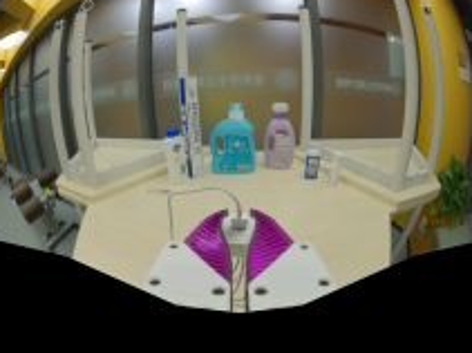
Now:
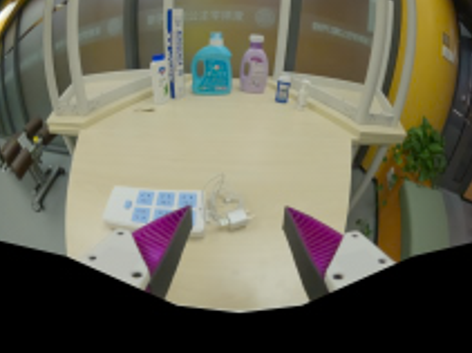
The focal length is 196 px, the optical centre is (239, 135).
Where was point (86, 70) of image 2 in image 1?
[100, 133]
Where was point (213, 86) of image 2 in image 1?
[235, 164]
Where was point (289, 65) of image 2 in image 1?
[316, 132]
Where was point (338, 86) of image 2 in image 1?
[369, 146]
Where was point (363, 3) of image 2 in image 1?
[382, 45]
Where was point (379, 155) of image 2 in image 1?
[414, 214]
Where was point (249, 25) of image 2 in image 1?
[270, 90]
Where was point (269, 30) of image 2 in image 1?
[292, 94]
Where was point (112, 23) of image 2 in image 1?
[127, 85]
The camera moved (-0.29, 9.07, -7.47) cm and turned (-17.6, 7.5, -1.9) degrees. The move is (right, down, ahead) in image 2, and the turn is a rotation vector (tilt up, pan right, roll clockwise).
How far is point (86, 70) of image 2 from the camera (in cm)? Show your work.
In image 1: (100, 133)
Lens distortion: too large to triangulate
Depth by eye ≈ 107.5 cm
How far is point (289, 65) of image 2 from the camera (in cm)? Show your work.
In image 1: (316, 132)
Lens distortion: too large to triangulate
Depth by eye ≈ 110.0 cm
